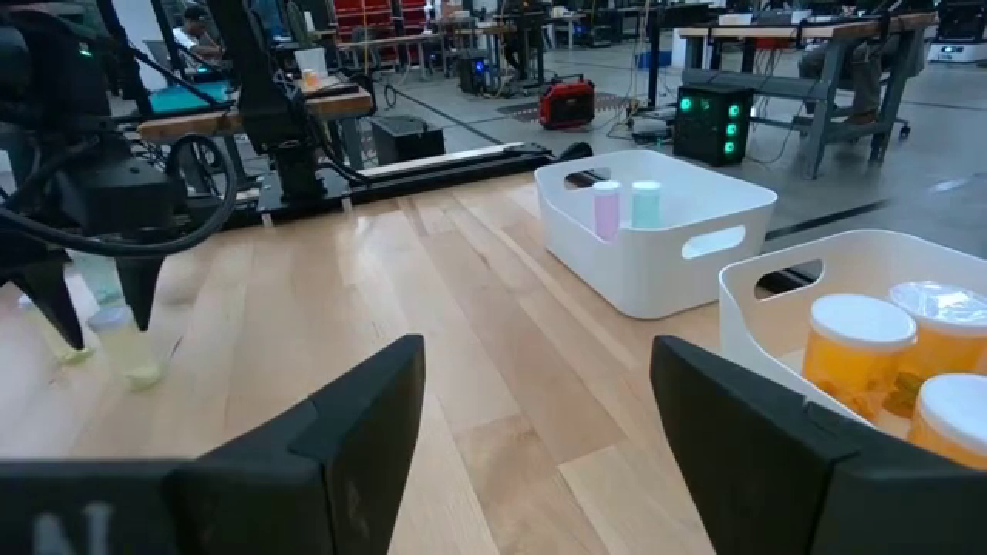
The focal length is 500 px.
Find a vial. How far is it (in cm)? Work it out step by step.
Position in the image: (111, 322)
Opposite edges: (104, 309), (149, 386)
Span in pixels = sqrt((149 - 104)^2 + (386 - 309)^2) = 89 px
Real span ≈ 6.6 cm
Distance from the camera = focal length * real span / span in pixels = 500 * 6.6 / 89 = 37.1 cm
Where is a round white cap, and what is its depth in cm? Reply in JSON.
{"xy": [947, 307], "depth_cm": 26.0}
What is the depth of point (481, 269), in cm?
50.6
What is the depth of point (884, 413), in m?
0.273
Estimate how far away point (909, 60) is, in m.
2.576
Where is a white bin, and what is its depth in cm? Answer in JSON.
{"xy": [650, 270], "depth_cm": 37.1}
